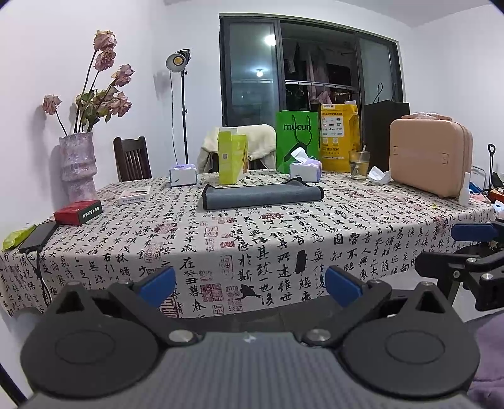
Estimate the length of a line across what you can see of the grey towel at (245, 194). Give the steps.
Actual span ≈ 29.3 cm
Opposite edges: (202, 198), (322, 188)
Apparent span = √((322 − 202)² + (198 − 188)²) = 120 px
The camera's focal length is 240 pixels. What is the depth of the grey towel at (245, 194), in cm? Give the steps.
Distance = focal length × actual span / apparent span = 240 × 29.3 / 120 = 58.6 cm
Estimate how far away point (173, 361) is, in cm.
4.7
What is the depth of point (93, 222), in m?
0.479
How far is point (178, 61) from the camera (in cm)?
167.7
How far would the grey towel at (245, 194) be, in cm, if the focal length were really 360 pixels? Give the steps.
Distance = focal length × actual span / apparent span = 360 × 29.3 / 120 = 87.9 cm
